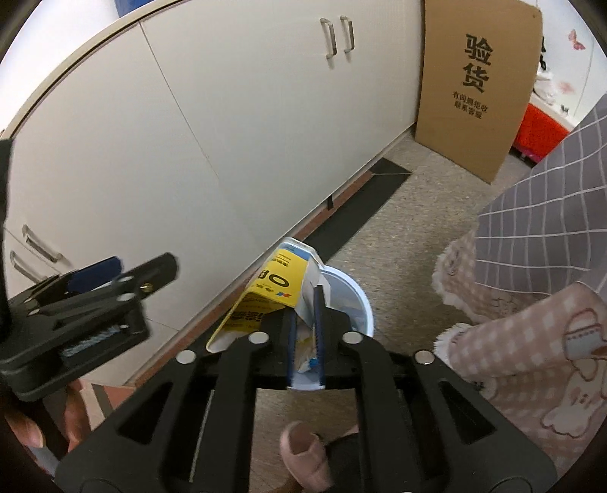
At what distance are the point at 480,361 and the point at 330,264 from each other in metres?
0.58

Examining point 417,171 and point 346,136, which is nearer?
point 346,136

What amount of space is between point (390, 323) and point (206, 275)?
52.4 centimetres

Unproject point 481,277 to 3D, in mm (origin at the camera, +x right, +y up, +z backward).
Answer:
(287, -69, -296)

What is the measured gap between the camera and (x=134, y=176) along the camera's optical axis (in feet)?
0.99

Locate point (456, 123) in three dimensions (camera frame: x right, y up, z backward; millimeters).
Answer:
(618, 455, -726)

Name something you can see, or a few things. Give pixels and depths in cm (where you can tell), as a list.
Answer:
- yellow-and-white carton (271, 291): 9.8 cm
- grey checked cloth (546, 212)
- pink slipper (304, 455)

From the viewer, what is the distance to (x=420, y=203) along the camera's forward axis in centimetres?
78.8

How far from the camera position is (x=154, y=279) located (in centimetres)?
10.4

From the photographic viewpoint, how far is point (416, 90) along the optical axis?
764 millimetres

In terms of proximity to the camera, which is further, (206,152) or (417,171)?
(417,171)

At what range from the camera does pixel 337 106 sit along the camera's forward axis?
0.54m

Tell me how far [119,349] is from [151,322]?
0.60m

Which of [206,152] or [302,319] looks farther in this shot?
[206,152]

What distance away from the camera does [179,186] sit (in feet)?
1.25

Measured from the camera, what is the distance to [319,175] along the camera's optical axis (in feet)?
2.20

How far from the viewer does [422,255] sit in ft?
2.25

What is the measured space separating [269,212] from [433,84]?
81.1cm
